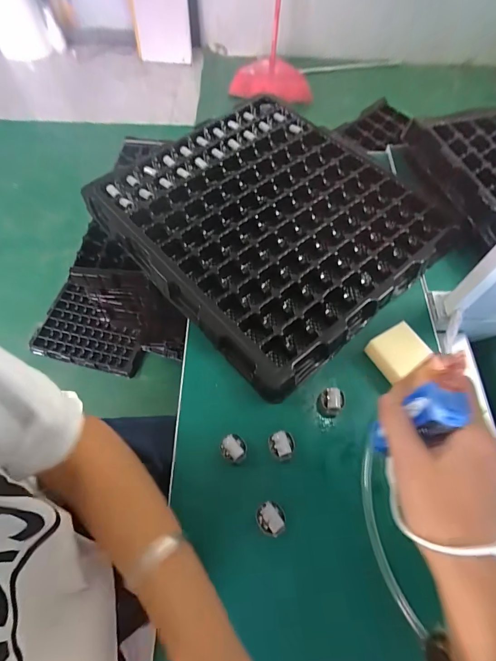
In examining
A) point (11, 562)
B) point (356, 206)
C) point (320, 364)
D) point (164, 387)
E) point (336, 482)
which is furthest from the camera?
point (164, 387)

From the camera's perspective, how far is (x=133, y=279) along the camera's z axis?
551mm

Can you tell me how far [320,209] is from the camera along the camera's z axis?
1.550 feet

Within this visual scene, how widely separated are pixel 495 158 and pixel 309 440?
440 mm

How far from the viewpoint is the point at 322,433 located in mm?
367

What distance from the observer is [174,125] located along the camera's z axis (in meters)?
1.690

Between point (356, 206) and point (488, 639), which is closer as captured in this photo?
point (488, 639)

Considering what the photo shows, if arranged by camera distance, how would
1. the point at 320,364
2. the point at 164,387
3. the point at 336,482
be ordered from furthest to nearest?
1. the point at 164,387
2. the point at 320,364
3. the point at 336,482

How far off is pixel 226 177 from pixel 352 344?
0.945 feet

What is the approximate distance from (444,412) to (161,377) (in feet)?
3.350

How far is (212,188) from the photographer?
489 mm

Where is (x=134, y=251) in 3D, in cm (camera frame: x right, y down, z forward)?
(-14.2, -9.9, 44.4)

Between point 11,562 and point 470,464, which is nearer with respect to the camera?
point 470,464

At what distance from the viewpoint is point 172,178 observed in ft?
1.634

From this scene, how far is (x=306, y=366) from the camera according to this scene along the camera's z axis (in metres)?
0.380

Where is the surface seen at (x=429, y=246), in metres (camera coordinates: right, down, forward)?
(0.219, -0.101, 0.429)

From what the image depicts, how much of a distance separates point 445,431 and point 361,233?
11.70 inches

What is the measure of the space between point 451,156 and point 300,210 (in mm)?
205

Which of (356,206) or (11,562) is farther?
(356,206)

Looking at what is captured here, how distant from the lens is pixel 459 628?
184 millimetres

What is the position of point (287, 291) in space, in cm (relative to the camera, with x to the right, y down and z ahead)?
(4.5, -4.5, 40.9)

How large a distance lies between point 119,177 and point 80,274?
0.158 meters

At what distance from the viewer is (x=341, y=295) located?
41.4 cm
